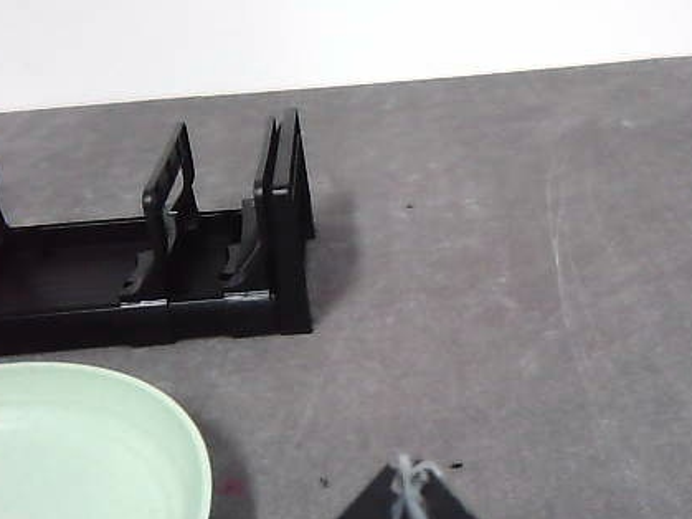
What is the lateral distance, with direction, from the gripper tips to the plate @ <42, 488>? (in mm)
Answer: left by 147 millimetres
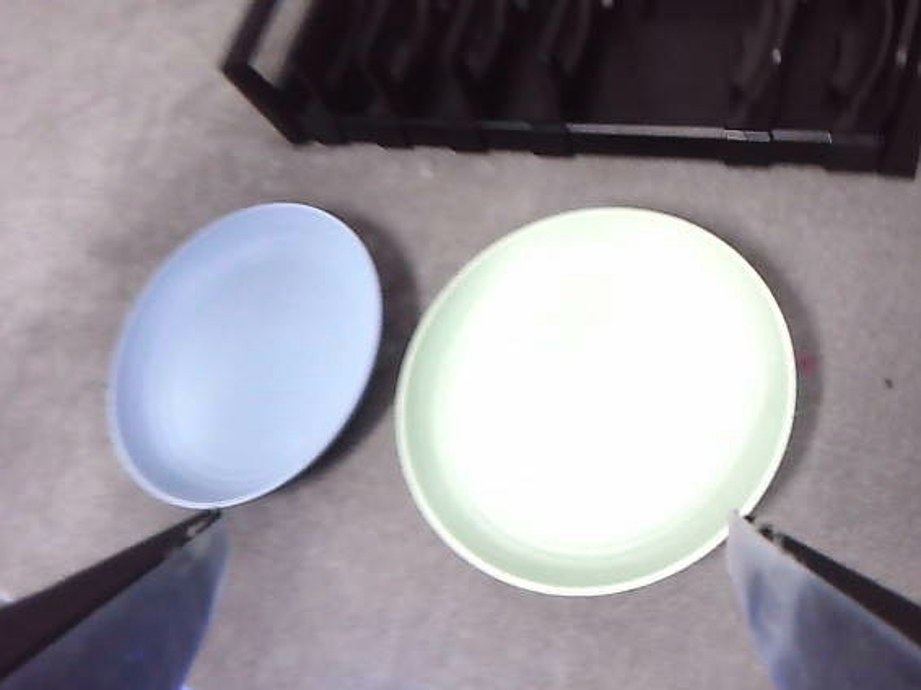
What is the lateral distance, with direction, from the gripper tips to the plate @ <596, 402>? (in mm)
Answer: right by 54 millimetres
